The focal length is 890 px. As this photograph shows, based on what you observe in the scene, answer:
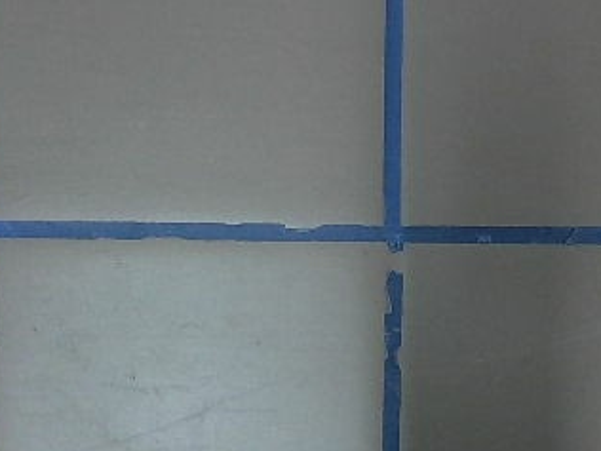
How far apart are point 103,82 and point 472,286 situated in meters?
0.238

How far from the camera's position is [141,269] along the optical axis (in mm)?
516

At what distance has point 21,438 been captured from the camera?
524 mm

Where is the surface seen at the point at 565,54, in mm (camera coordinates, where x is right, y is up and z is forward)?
(149, 96, 496)

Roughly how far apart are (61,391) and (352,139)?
0.222 metres

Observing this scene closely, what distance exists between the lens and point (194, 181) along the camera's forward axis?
511 mm

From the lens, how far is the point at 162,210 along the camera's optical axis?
0.513 meters

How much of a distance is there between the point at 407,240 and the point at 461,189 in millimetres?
42

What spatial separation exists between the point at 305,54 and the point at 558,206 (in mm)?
167

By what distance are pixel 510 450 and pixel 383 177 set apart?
17.5 centimetres

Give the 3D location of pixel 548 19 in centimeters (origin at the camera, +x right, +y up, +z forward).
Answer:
(13.9, 11.5, 49.5)

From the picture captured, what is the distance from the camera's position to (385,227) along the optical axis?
50.7 cm

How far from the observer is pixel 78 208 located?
516 mm

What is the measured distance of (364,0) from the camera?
50.0cm

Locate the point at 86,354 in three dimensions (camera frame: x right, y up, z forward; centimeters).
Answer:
(-12.3, -7.5, 52.0)

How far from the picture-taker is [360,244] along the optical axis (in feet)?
1.666

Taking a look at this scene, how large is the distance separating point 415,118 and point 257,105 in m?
0.089

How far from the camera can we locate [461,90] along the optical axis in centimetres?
50.0
